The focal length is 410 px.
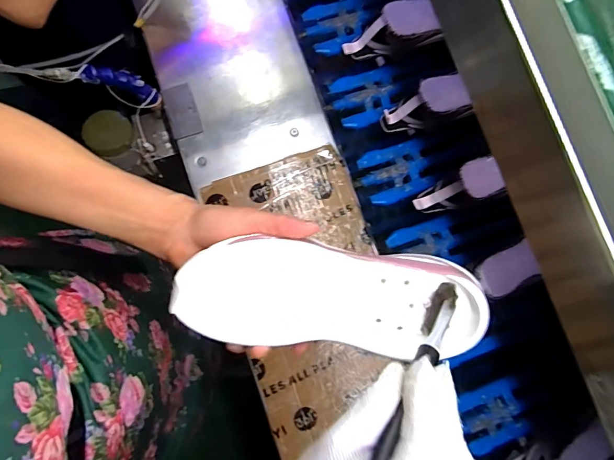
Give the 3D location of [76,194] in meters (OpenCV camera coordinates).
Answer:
(-0.181, -0.028, 0.320)

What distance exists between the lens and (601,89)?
0.269 m

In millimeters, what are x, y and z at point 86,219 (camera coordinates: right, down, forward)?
(-179, -9, 330)

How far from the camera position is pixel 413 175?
67.9cm

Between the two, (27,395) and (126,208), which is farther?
(126,208)

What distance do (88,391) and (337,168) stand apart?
44.1 cm

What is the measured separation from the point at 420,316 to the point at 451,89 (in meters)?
0.436

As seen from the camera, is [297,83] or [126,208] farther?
[297,83]

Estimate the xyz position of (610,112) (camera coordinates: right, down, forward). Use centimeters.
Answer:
(20.2, -7.8, 27.0)

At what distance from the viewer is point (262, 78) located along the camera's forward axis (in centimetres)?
65.0

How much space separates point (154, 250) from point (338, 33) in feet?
1.750

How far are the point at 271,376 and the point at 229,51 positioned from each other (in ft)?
1.664

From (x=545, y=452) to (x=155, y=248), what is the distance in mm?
596

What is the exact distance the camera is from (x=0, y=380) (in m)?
0.204

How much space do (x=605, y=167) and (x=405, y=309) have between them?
1.304ft

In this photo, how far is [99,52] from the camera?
65.2 cm

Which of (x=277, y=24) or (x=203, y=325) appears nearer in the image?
(x=203, y=325)

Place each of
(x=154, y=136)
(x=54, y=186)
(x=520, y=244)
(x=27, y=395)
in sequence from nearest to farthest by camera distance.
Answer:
(x=27, y=395) → (x=54, y=186) → (x=520, y=244) → (x=154, y=136)

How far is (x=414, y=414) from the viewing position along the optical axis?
0.753 ft

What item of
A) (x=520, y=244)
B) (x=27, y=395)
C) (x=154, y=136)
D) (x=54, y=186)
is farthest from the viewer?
(x=154, y=136)

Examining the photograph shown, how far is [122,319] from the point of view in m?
0.408

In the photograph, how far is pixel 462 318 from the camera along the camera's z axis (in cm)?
30.6

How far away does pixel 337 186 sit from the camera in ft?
2.070
